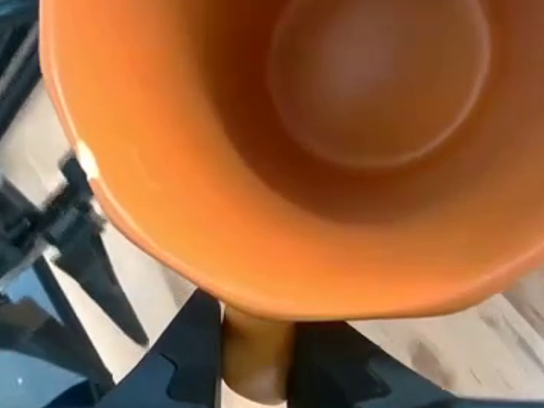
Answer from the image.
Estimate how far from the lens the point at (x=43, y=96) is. 51.5 cm
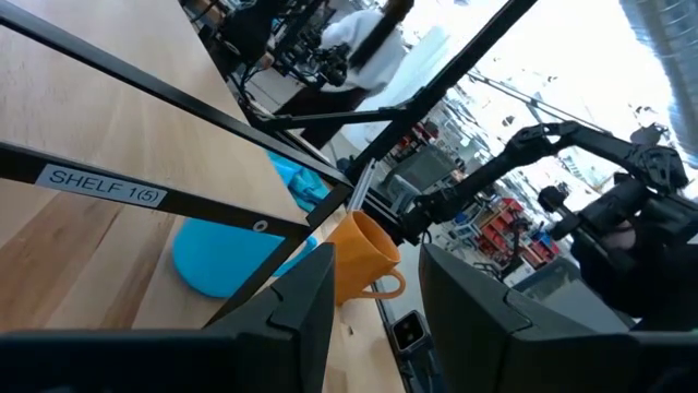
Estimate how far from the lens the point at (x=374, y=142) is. 80.8 cm
